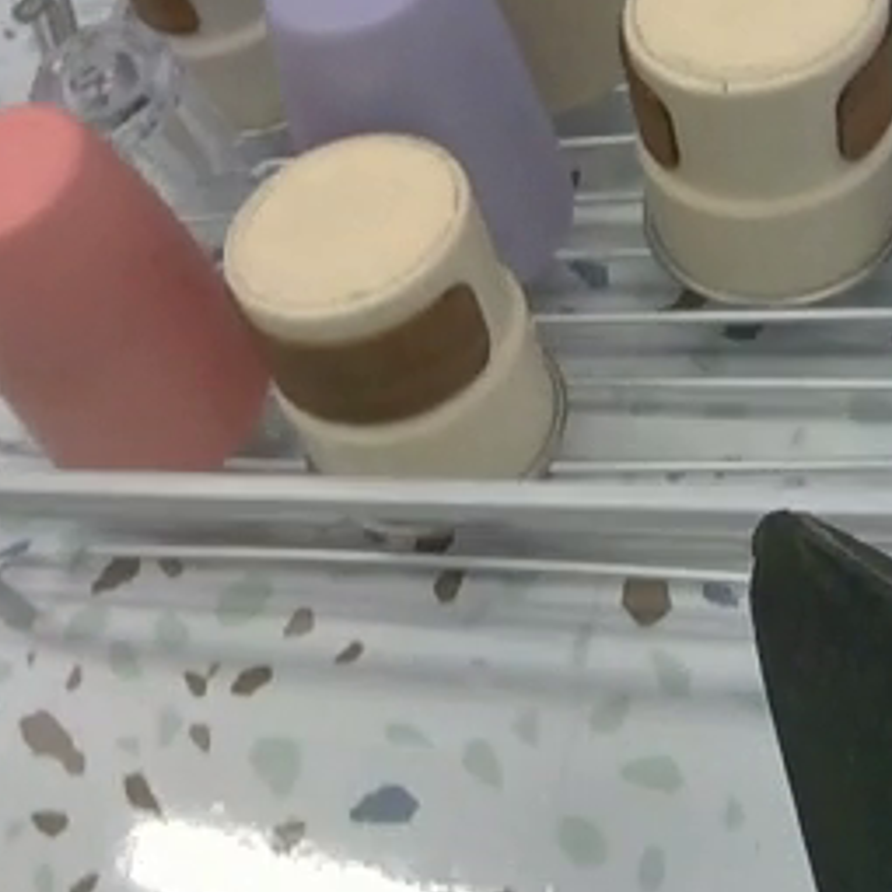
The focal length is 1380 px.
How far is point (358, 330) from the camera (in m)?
0.32
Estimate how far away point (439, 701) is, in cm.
40.3
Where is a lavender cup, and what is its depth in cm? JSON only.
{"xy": [407, 61], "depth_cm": 34.9}
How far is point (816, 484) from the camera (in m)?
0.40
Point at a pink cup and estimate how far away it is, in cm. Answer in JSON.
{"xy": [75, 288], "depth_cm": 35.8}
